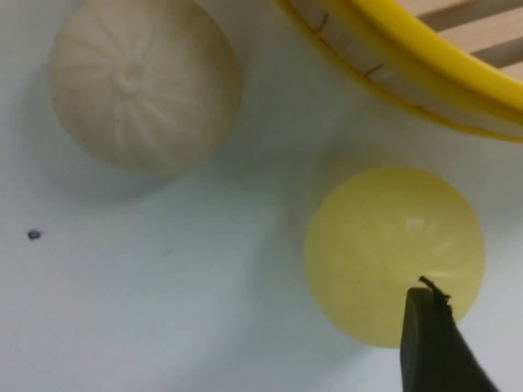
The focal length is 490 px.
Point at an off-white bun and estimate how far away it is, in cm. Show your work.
Location: (145, 74)
Edge pixels: (51, 87), (241, 87)
Size in pixels = 241 − 51 = 190 px
True size ≈ 4.9 cm
Distance from the camera = focal length × true size ÷ size in pixels = 490 × 4.9 ÷ 190 = 12.6 cm
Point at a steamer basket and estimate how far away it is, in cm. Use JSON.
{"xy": [499, 101], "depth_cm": 10.2}
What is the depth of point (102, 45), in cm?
12.2
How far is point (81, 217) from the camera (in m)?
0.16
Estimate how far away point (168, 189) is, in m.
0.16
